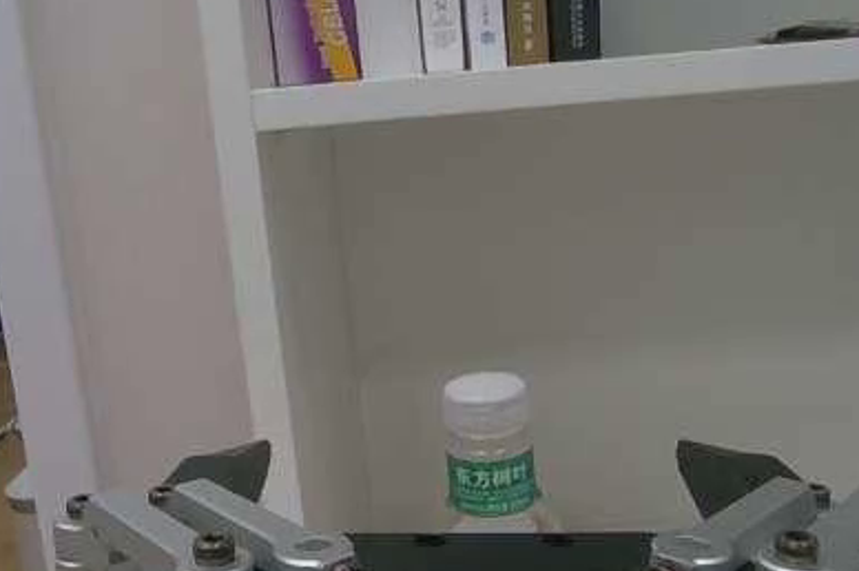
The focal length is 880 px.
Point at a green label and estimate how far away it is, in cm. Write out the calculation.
Position in the image: (483, 488)
Edges: (451, 488), (537, 483)
Size in pixels = √((537 − 451)² + (488 − 483)²) = 86 px
Physical size ≈ 4.0 cm
Distance from the camera = focal length × physical size ÷ size in pixels = 880 × 4.0 ÷ 86 = 40.9 cm
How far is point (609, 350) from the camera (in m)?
0.644
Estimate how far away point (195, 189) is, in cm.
63.6
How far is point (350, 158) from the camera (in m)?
0.622
